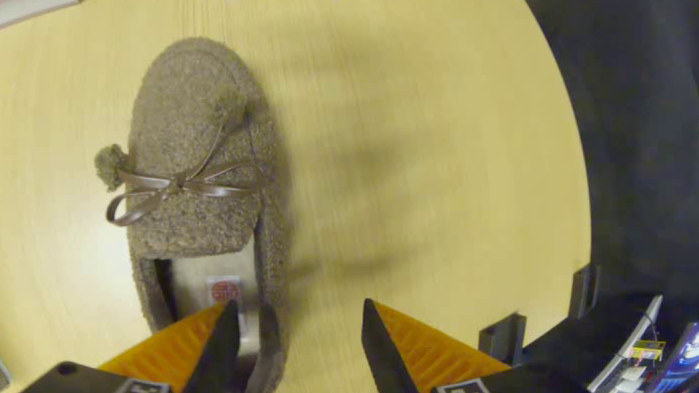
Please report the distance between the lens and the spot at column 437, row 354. 0.099 m.
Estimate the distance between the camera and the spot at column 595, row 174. 0.351 m.
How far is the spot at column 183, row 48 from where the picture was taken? 0.148 m.
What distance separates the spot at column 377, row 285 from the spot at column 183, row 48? 0.226 m.
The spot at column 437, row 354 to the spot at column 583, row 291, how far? 0.359 m.
